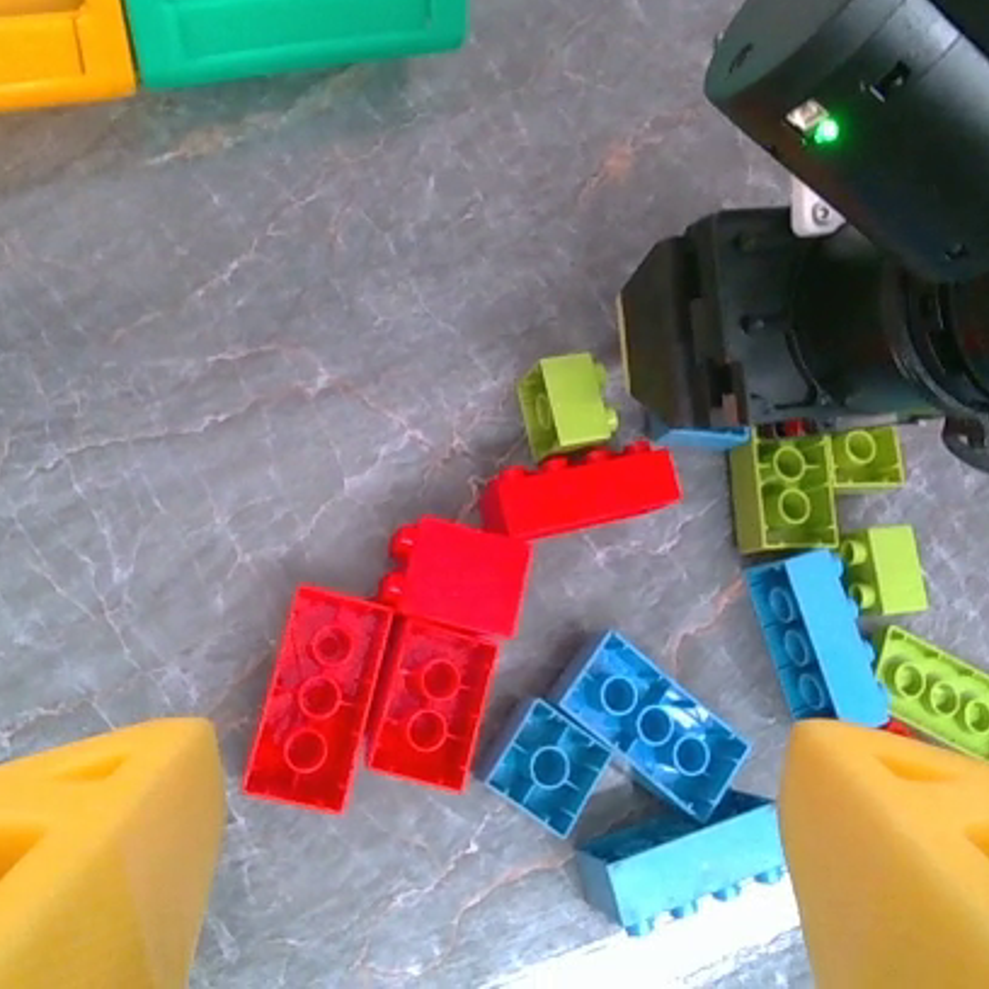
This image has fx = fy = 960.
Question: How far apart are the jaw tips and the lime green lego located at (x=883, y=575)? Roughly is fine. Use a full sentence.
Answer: From the end effector fingertips to the lime green lego located at (x=883, y=575) it is 29 centimeters.

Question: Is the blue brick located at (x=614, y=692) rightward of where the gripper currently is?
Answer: Yep.

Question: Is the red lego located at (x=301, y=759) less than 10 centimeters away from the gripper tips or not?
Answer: Nope.

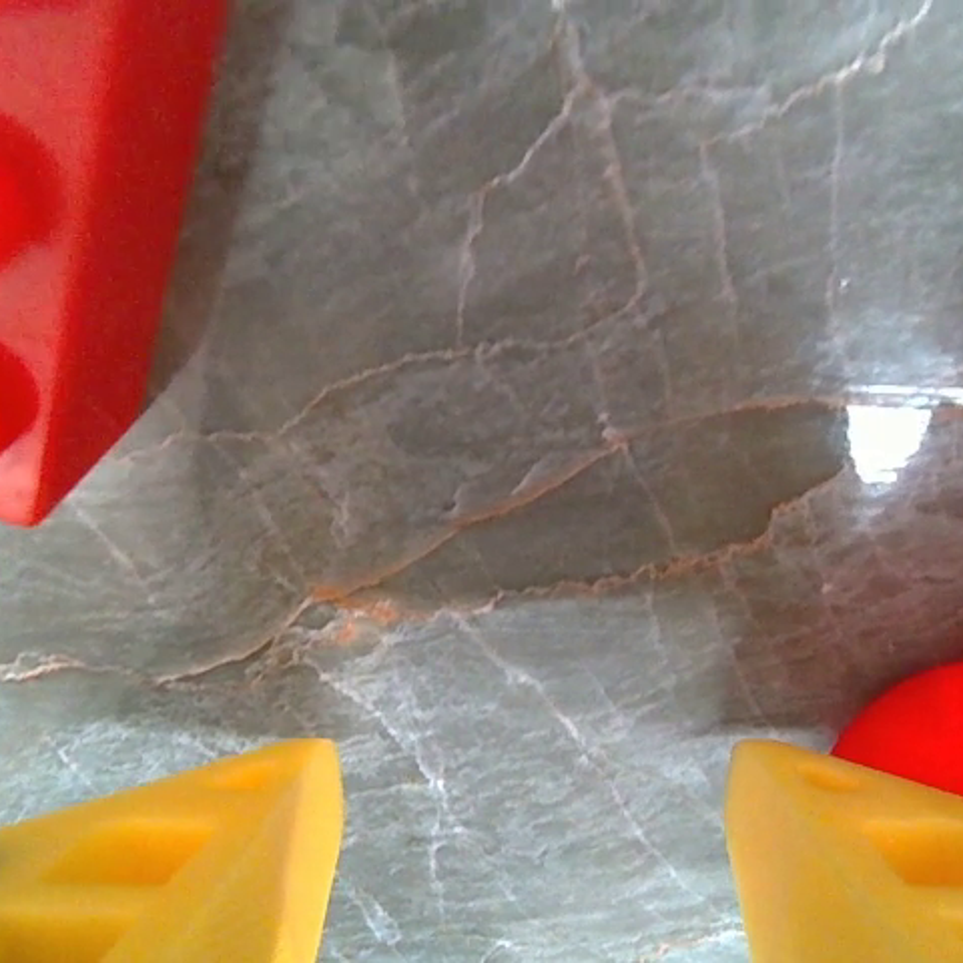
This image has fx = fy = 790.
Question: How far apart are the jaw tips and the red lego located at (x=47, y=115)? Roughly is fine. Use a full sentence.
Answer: From the end effector fingertips to the red lego located at (x=47, y=115) it is 8 centimeters.

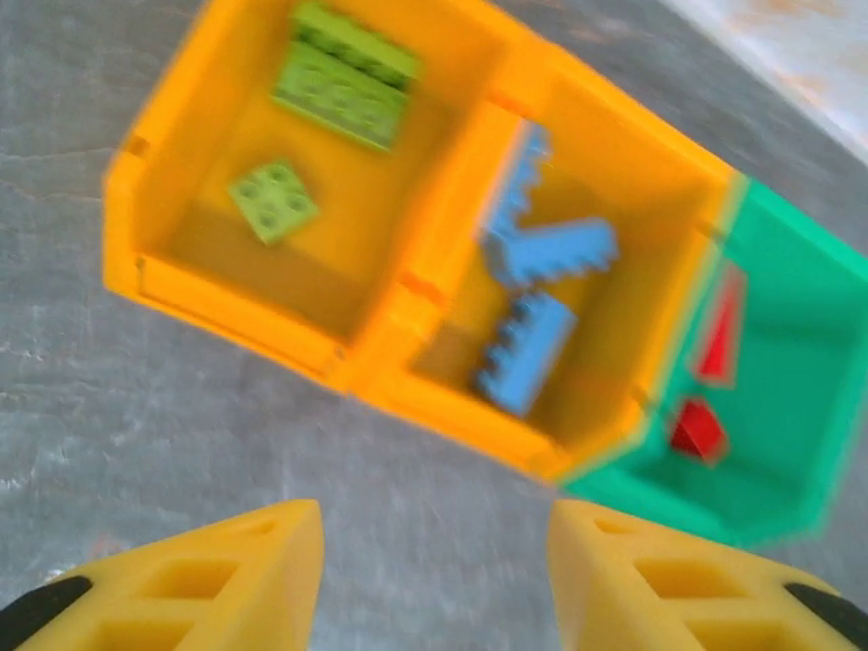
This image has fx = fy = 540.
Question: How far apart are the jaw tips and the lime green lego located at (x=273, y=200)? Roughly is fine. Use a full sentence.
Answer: From the end effector fingertips to the lime green lego located at (x=273, y=200) it is 20 centimeters.

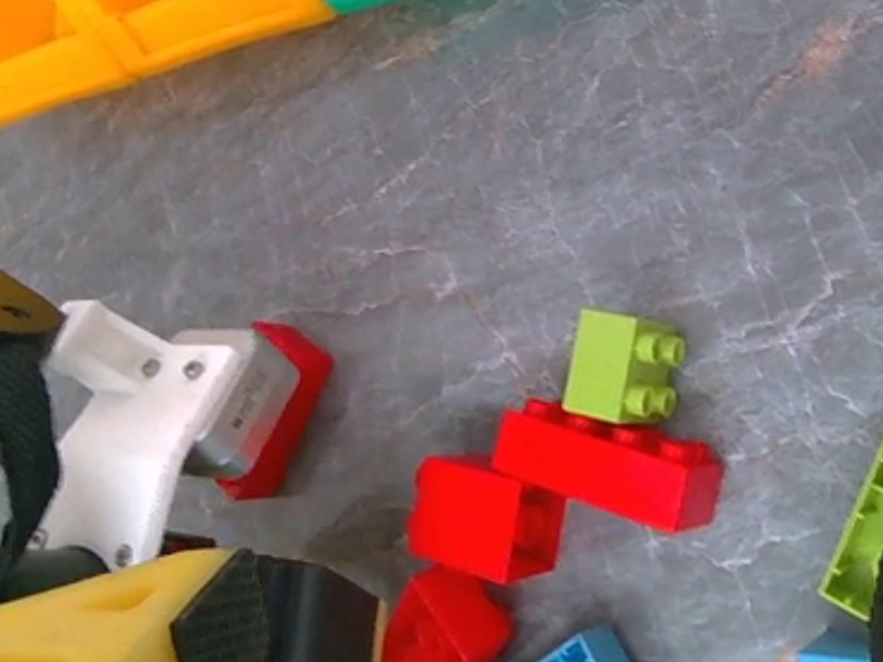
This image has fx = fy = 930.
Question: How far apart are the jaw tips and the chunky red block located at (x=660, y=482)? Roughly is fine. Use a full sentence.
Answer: From the end effector fingertips to the chunky red block located at (x=660, y=482) it is 18 centimeters.

